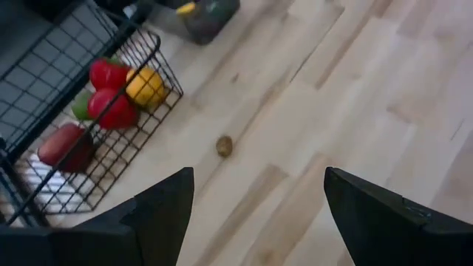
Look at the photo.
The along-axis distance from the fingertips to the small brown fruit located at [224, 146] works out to 21 cm.
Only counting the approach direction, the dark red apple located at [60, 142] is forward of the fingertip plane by 23 cm.
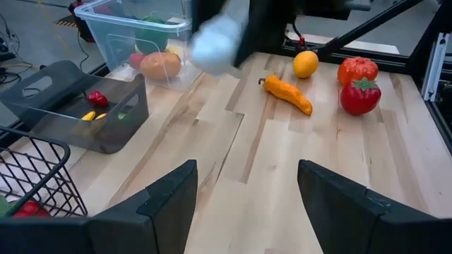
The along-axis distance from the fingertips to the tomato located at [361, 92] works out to 32 cm.
